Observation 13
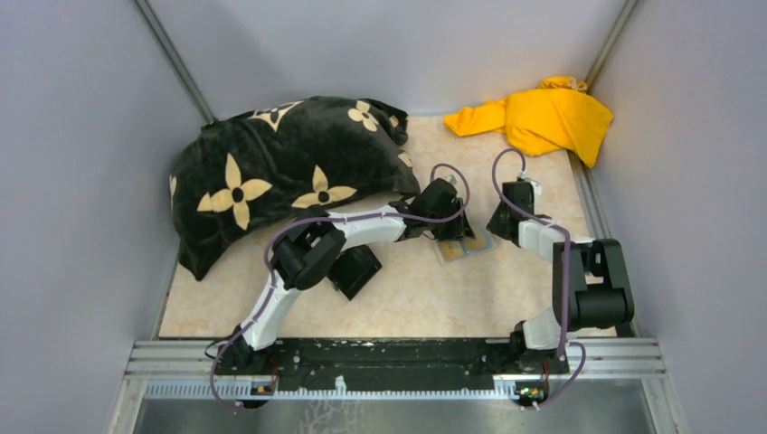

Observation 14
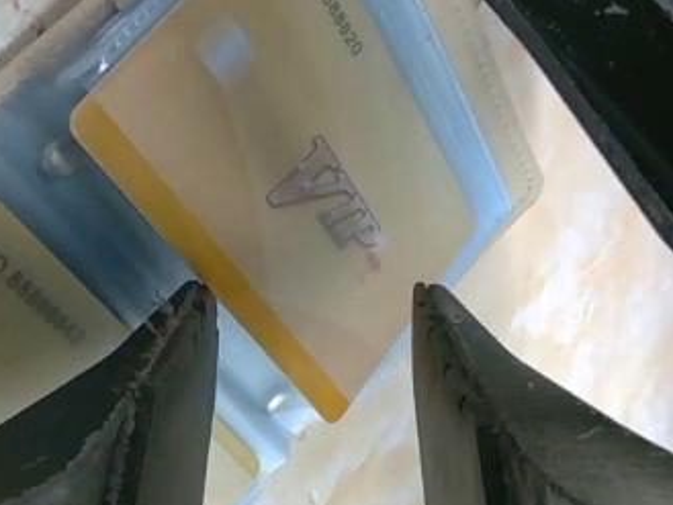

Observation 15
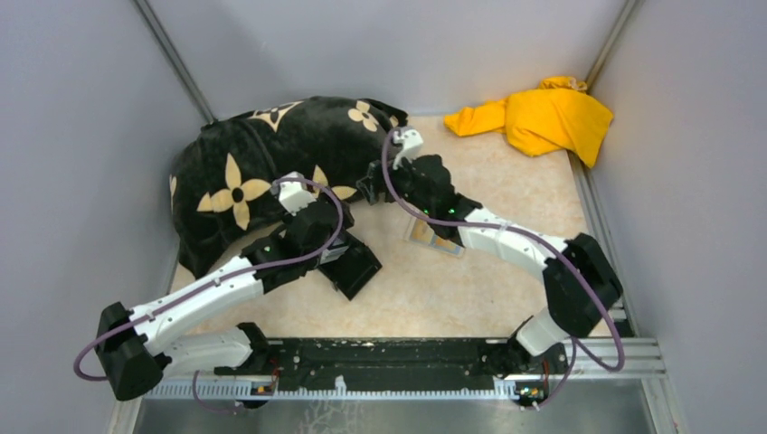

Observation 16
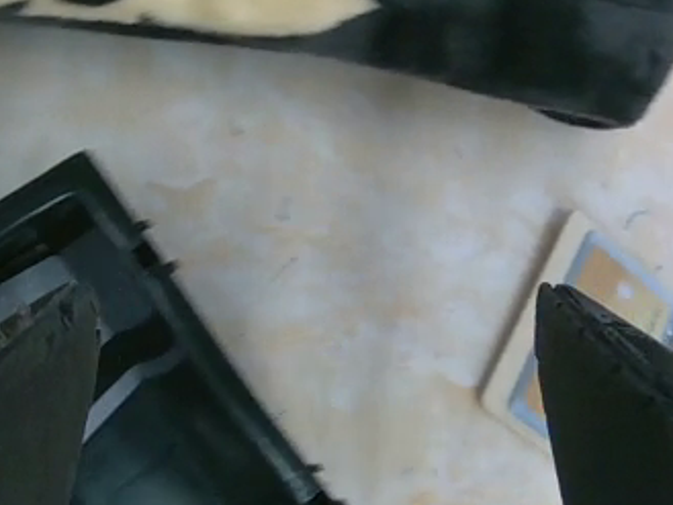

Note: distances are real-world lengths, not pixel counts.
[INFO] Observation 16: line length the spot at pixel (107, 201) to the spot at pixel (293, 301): 5in
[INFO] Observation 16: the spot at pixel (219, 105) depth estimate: 14in
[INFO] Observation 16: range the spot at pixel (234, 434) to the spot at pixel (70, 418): 5in
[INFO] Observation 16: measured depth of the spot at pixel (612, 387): 4in
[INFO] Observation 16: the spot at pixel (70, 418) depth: 5in
